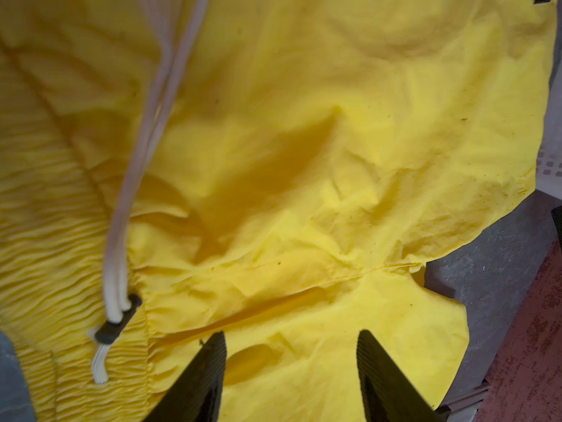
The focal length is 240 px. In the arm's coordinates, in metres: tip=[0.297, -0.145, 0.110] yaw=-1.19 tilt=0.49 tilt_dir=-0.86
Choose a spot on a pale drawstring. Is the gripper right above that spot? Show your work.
Pale drawstring: at (139, 153)
Where the gripper would land: (232, 251)
Error right in the picture ~ -0.045 m
Error up in the picture ~ 0.065 m
Picture right, in the arm's axes = (cos(yaw), sin(yaw)) = (cos(-1.19), sin(-1.19)) = (0.372, -0.928)
Picture up, in the arm's axes = (-sin(yaw), cos(yaw)) = (0.928, 0.372)
Move = error right * picture right + error up * picture up = -0.045 * (0.372, -0.928) + 0.065 * (0.928, 0.372) = (0.044, 0.066) m
Goal = tip + move = (0.297, -0.145) + (0.044, 0.066) = (0.341, -0.079) m
Length of the move = sqrt(0.044**2 + 0.066**2) = 0.079 m
Lined up (within 0.02 m)? 0.079 >= 0.02, so no
